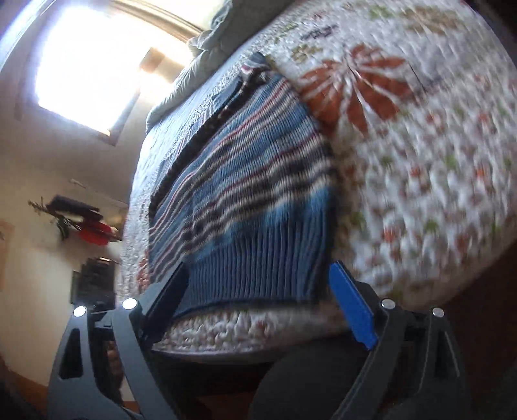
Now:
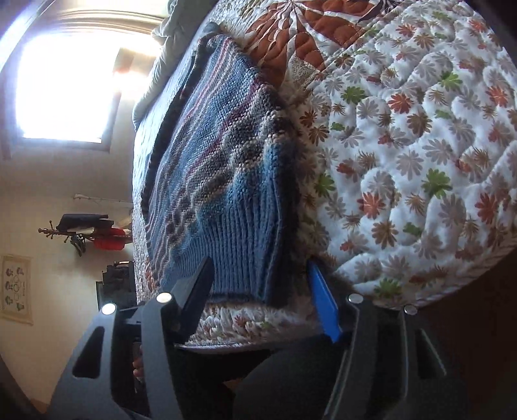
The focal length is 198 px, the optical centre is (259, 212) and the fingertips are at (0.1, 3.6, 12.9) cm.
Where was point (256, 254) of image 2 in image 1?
[295, 268]
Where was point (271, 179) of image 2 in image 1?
[320, 211]
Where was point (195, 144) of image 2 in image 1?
[238, 165]
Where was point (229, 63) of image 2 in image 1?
[286, 104]
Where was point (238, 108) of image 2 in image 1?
[292, 147]
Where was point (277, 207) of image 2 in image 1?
[322, 232]
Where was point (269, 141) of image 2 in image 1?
[323, 181]
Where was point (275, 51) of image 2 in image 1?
[330, 108]
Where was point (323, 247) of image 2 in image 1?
[350, 262]
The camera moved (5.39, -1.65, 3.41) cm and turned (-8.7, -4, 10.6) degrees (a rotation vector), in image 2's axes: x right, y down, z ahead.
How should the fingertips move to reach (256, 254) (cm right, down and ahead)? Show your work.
Same point in image 1: (295, 268)
Lens distortion: small
With the camera's turn undone = (295, 268) rotated by (8.7, 4, -10.6) degrees = (315, 229)
Disparity in x = 315 - 256 = 59 px
Pixels from centre = 315 - 259 = 56 px
Depth = (focal length × move right - pixels from centre × move ahead) / disparity = (198 × 5.39 - 56 × 3.41) / 59 = (1067.22 - 190.96) / 59 = 876.26 / 59 = 14.9 cm
Right of the camera = (x - centre x) × depth / focal length = (256 - 259) × 14.9 / 198 = -0.2 cm
Down from the camera = (y - centre y) × depth / focal length = (254 - 212) × 14.9 / 198 = 3.2 cm
From the fingertips = (right, down, depth) - fingertips = (-0.2, 3.2, 14.9) - (0.1, 3.6, 12.9) = (-0.3, -0.4, 2.0) cm
If I closed now, would that point be between the fingertips? no
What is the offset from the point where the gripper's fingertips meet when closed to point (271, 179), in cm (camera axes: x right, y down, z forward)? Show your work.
Same point in image 1: (320, 211)
Lens distortion: small
With the camera's turn undone = (320, 211) rotated by (8.7, 4, -10.6) degrees = (332, 167)
Disparity in x = 332 - 271 = 61 px
Pixels from centre = 332 - 259 = 73 px
Depth = (focal length × move right - pixels from centre × move ahead) / disparity = (198 × 5.39 - 73 × 3.41) / 61 = (1067.22 - 248.93) / 61 = 818.29 / 61 = 13.4 cm
Right of the camera = (x - centre x) × depth / focal length = (271 - 259) × 13.4 / 198 = 0.8 cm
Down from the camera = (y - centre y) × depth / focal length = (179 - 212) × 13.4 / 198 = -2.2 cm
From the fingertips = (right, down, depth) - fingertips = (0.8, -2.2, 13.4) - (0.1, 3.6, 12.9) = (0.7, -5.8, 0.5) cm
If I closed now, would that point be between the fingertips? no
